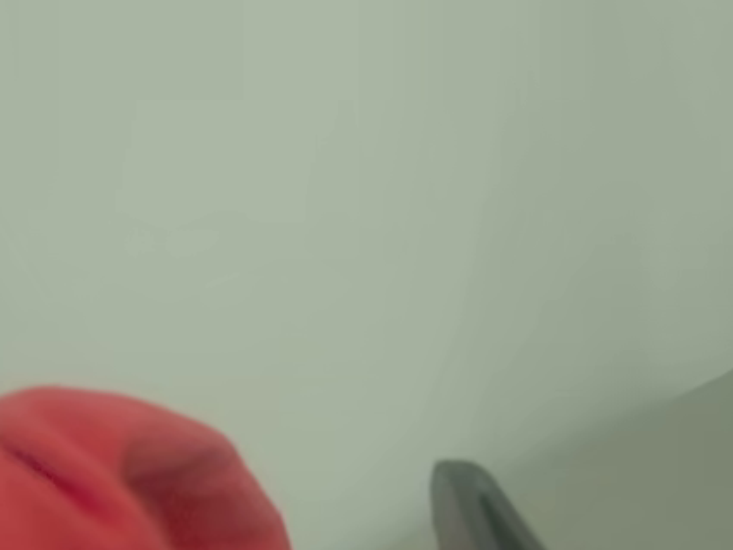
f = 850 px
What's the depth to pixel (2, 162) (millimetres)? About 584 millimetres
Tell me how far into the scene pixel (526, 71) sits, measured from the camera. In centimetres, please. About 101.3 centimetres
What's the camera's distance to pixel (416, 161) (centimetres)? About 89.8 centimetres
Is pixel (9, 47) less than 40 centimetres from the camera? No
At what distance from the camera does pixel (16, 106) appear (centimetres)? About 58.8 centimetres
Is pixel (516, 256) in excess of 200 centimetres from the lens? No
